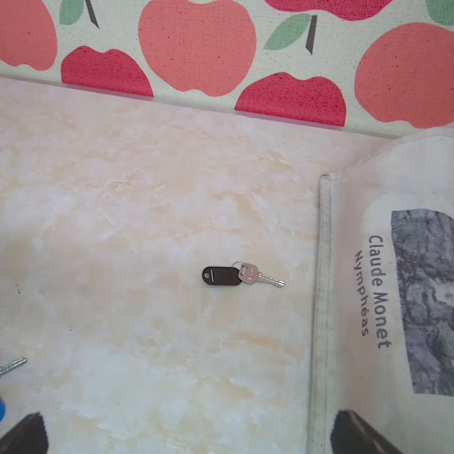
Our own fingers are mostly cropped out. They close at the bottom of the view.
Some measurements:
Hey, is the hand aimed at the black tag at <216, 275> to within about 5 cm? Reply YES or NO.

NO

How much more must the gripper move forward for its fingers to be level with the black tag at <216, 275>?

23.8 cm

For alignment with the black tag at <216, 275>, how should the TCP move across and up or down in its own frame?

right 3.4 cm, down 8.6 cm

